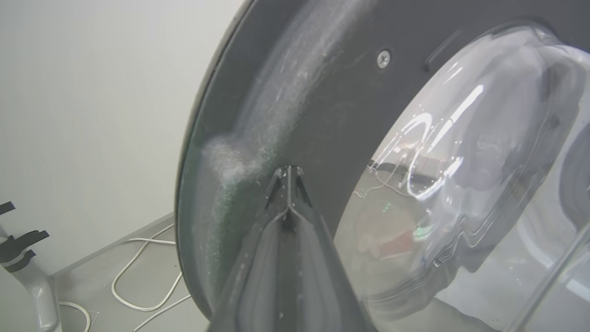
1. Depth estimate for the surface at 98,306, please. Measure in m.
About 0.617 meters.
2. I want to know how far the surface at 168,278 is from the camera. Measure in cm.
About 69.2 centimeters.
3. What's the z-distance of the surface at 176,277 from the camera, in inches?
About 27.4 inches.
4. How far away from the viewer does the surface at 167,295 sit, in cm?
About 64.4 centimeters.
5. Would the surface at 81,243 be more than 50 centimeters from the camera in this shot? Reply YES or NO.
YES.
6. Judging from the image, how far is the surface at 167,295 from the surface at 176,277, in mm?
About 59 millimeters.
